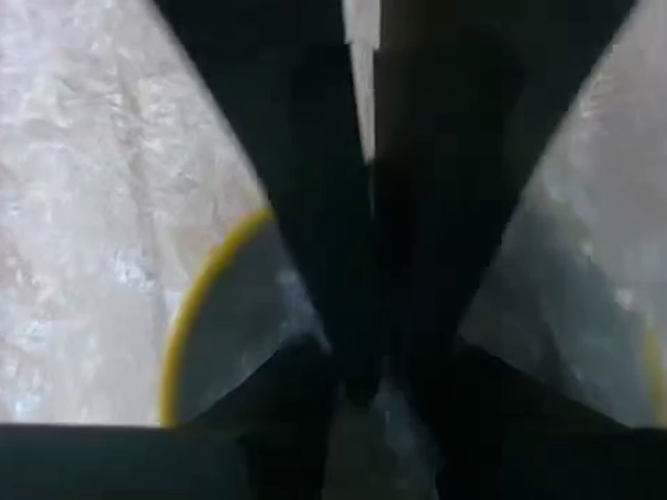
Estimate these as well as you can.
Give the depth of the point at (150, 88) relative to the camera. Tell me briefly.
About 193 mm.

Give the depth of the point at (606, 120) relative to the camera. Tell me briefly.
About 184 mm.

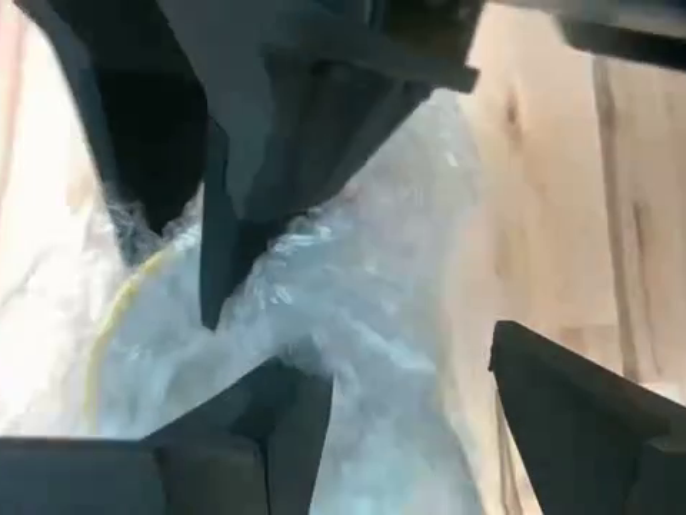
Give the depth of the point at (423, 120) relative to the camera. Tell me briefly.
About 241 mm.

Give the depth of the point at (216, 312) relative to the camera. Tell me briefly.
About 124 mm.

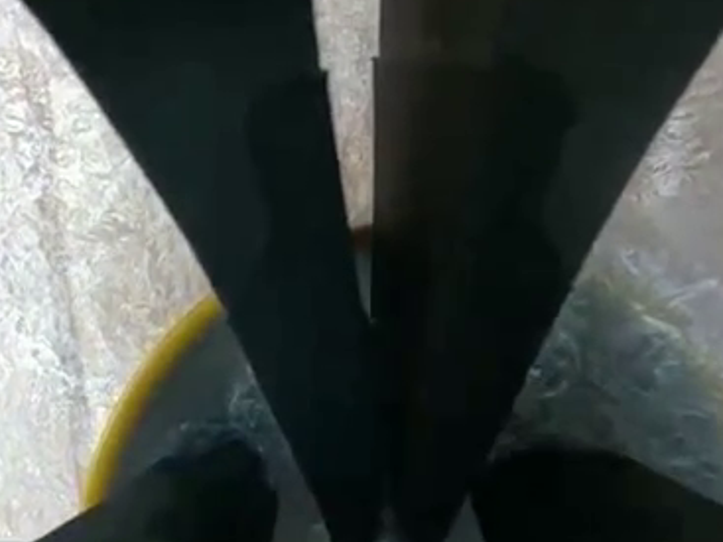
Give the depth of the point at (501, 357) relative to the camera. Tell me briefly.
About 62 mm.

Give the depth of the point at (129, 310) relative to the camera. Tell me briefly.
About 190 mm.

